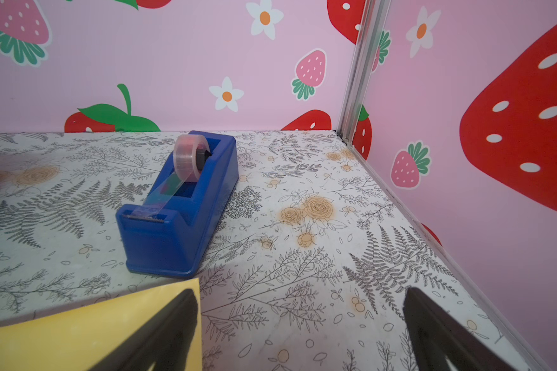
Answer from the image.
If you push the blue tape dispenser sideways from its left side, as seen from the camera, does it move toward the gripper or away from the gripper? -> toward the gripper
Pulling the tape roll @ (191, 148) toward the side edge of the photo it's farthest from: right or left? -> right
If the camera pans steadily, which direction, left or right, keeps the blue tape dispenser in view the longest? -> left
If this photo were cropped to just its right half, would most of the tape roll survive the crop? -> no
